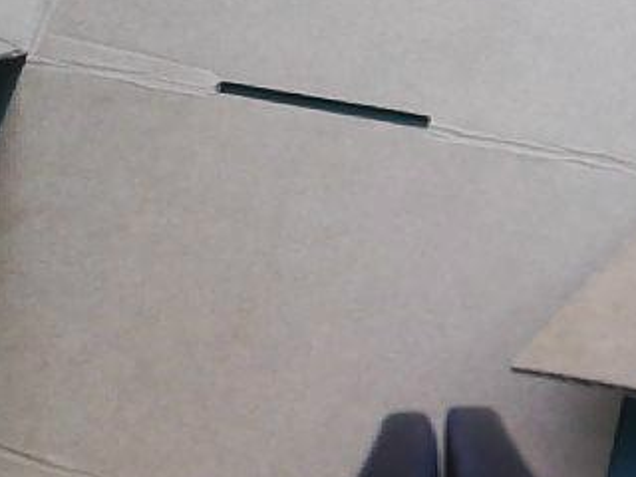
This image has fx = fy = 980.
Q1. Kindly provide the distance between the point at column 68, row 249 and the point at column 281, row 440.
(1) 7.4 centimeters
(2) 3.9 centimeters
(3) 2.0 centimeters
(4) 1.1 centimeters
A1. (1) 7.4 centimeters

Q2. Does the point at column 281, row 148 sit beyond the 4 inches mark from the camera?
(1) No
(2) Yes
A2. (2) Yes

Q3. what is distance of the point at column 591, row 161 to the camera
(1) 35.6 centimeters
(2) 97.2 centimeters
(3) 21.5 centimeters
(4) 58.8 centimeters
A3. (3) 21.5 centimeters

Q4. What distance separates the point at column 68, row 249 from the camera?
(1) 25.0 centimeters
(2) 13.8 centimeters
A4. (1) 25.0 centimeters

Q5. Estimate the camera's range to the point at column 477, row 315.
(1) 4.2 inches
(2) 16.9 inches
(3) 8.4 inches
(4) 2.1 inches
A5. (3) 8.4 inches

